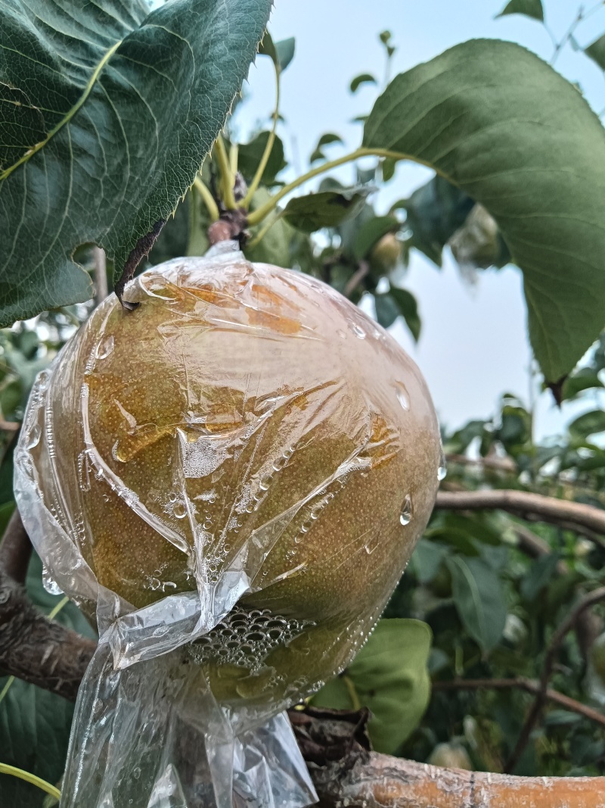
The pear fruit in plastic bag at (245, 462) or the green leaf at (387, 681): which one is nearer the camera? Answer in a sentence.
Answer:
The pear fruit in plastic bag is nearer.
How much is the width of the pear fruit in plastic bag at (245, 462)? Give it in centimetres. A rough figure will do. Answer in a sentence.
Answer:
It measures about 9 cm.
